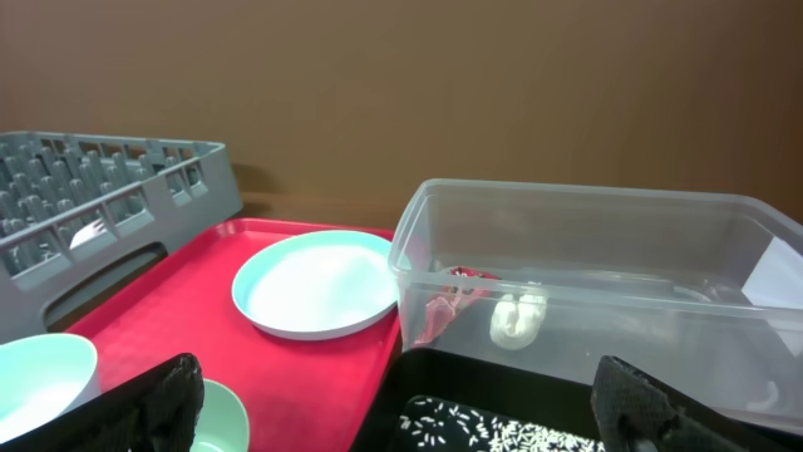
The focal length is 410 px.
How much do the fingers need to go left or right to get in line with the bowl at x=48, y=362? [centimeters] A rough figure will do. Looks like 27 cm left.
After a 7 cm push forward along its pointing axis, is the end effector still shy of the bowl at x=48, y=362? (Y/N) Y
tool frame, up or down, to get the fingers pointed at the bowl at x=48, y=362 You'd move down.
